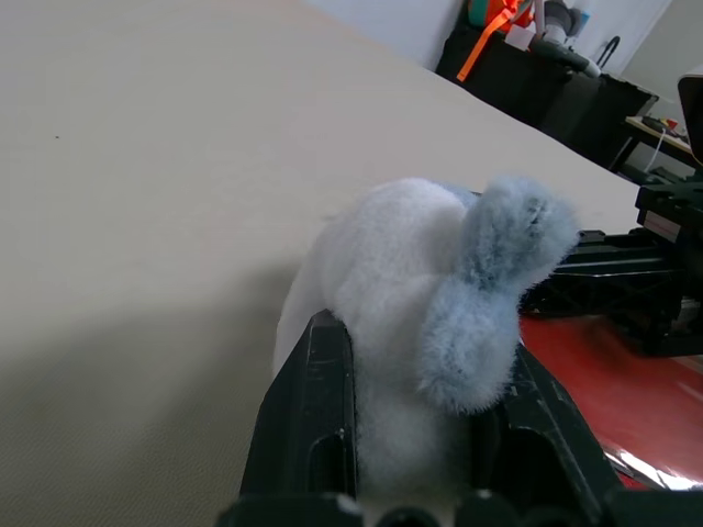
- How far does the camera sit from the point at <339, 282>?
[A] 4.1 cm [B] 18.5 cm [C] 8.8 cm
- C
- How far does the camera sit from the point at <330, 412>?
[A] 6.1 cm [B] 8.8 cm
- A
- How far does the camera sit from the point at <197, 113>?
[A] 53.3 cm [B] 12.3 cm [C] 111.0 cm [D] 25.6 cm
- D
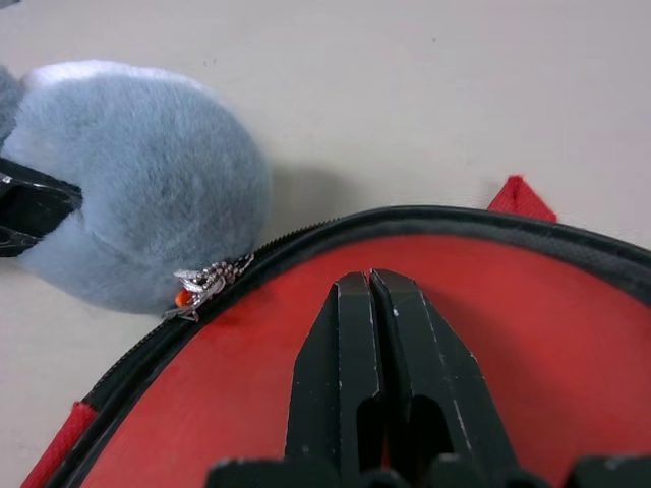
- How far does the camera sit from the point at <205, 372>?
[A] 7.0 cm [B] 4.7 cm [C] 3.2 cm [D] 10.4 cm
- D
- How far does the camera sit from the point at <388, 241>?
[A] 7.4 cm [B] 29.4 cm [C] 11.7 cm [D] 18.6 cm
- C
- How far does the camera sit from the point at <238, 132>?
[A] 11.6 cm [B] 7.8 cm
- A
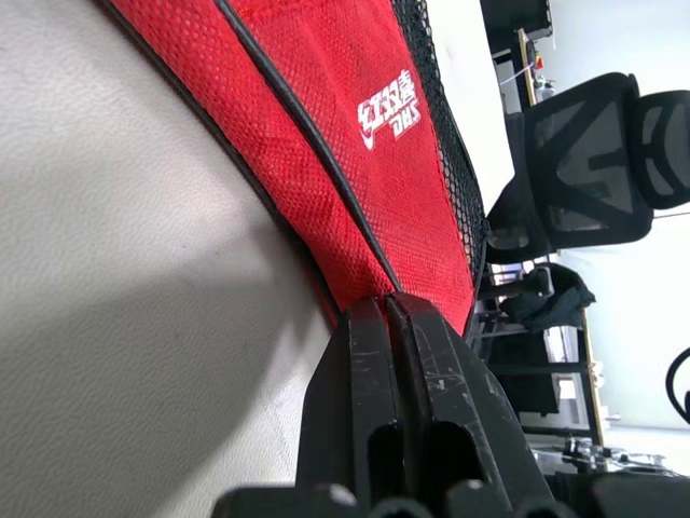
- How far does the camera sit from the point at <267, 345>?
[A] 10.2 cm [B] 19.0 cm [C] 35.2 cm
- A
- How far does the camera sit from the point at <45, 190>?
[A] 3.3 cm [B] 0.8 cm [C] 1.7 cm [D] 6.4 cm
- D
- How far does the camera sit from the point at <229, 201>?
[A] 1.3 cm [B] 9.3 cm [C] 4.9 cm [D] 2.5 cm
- B
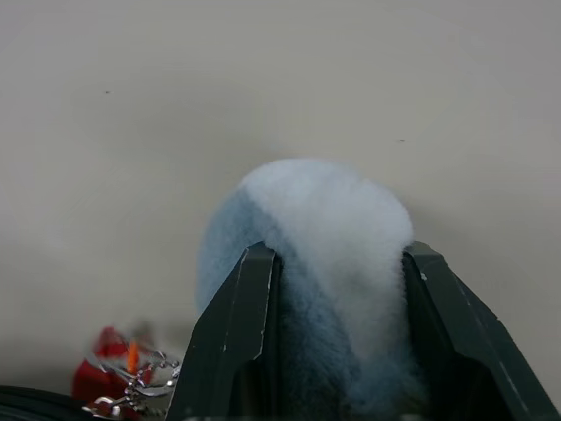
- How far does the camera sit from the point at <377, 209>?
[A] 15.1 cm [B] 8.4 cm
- B
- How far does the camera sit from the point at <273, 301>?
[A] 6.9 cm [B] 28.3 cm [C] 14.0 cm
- A
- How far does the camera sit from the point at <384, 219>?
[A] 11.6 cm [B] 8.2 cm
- B
